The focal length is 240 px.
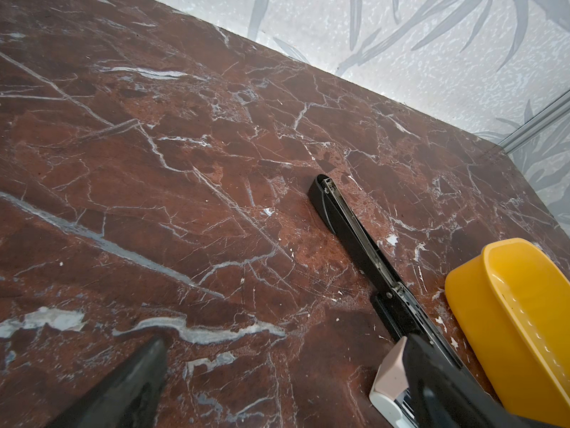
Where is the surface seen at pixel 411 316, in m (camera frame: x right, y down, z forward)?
(0.121, 0.091, 0.232)

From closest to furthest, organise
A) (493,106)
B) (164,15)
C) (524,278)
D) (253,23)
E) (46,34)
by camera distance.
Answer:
(46,34), (524,278), (164,15), (253,23), (493,106)

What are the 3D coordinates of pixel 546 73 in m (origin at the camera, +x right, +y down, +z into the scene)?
(0.646, -0.325, 0.594)

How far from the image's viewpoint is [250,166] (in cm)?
29.0

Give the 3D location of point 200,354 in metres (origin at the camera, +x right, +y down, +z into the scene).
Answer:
(-0.062, 0.096, 0.176)

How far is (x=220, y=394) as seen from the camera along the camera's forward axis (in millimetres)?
169

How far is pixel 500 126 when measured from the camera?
706 mm

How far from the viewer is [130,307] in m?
0.175

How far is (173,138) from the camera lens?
0.873 ft

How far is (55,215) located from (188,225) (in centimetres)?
9.7

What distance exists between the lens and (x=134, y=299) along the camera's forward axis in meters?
0.178

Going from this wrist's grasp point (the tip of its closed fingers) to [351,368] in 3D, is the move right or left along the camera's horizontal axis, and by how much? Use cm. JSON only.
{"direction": "right", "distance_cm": 6.0}

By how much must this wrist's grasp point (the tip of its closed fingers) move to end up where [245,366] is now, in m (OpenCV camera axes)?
(-0.029, 0.058, 0.089)

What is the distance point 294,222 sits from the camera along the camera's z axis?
0.272m

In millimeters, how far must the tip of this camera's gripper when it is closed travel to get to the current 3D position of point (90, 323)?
148

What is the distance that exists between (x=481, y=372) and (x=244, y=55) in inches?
20.95

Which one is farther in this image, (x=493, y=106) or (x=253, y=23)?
(x=493, y=106)

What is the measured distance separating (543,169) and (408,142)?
51.0cm

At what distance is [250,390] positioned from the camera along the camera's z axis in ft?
0.582

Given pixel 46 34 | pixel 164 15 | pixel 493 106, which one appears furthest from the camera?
pixel 493 106

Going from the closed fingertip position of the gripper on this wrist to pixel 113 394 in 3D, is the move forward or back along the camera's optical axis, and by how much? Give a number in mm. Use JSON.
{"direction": "back", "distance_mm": 26}

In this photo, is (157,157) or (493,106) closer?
(157,157)

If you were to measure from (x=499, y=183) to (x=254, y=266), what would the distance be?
63.6cm

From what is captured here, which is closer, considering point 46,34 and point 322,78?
point 46,34

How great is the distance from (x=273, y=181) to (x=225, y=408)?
0.207 m

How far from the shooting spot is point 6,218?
0.173 meters

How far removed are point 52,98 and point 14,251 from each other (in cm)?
15.4
